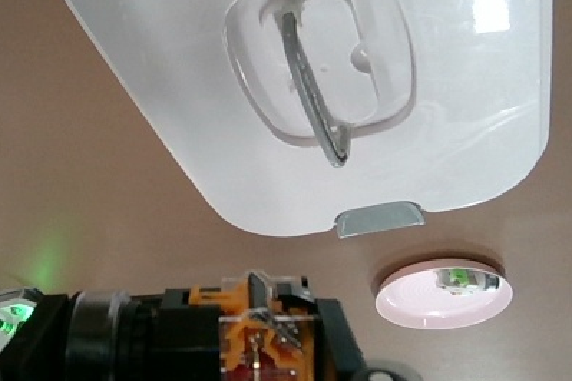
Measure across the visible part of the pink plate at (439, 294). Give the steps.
True span ≈ 18.2 cm
Opposite edges: (377, 294), (512, 294)
Apparent span = 512 − 377 = 135 px
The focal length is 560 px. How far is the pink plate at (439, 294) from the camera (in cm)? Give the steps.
Depth = focal length × true span / apparent span = 560 × 18.2 / 135 = 75.5 cm
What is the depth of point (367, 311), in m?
0.843
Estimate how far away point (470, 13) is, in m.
0.286
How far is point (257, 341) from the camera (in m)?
0.133
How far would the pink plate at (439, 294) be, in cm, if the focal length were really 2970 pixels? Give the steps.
Depth = focal length × true span / apparent span = 2970 × 18.2 / 135 = 400.4 cm
